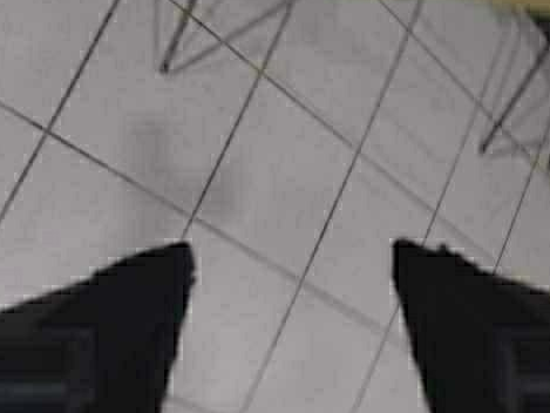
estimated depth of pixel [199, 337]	1.34 metres
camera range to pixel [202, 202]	1.31 metres
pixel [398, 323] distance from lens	1.63 metres
